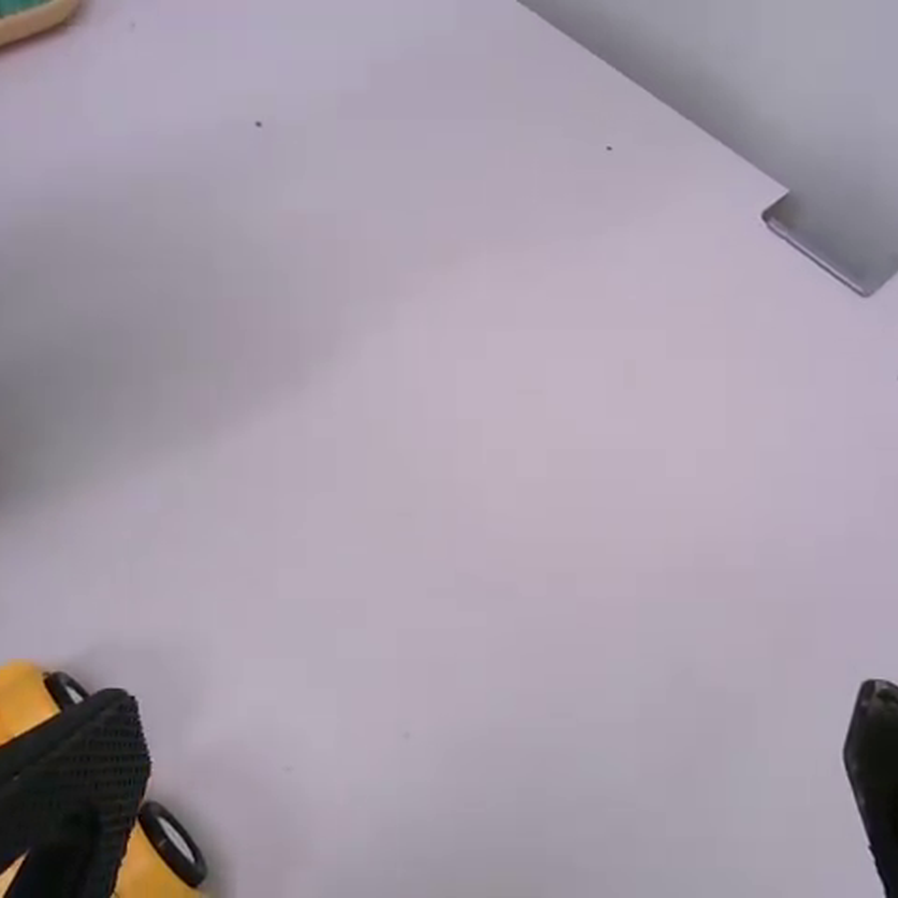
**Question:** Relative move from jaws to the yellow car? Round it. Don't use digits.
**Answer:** Left: eight centimetres / down: ten centimetres / forward: five centimetres.

